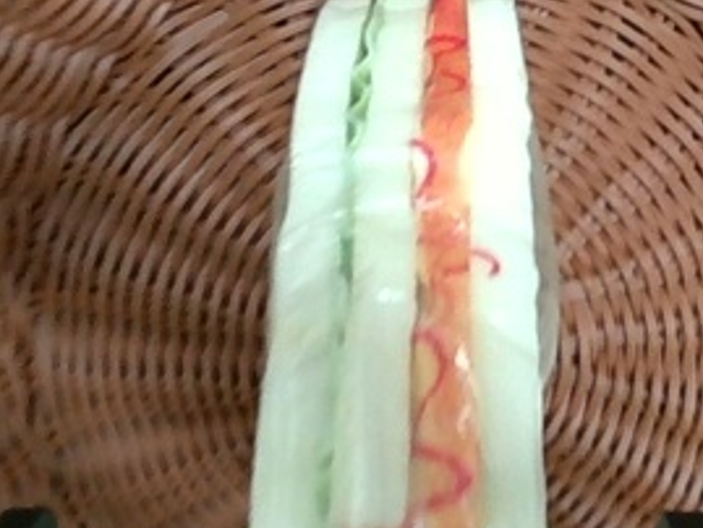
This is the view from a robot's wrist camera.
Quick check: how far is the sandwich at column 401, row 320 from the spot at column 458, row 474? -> roughly 3 cm
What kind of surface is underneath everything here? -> It is a brown woven wicker surface, like a basket.
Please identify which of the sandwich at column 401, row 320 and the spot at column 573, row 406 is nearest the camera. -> the sandwich at column 401, row 320
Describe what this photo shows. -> A sandwich in shiny clear wrapping lies on brown woven wicker, seen from above. Its pale bread has a thin green filling on one side and an orange-red filling with squiggly pink-red strands on the other. Small dark tips, probably the gripper's, show at the bottom corners.
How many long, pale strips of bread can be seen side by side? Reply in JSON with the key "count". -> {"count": 3}
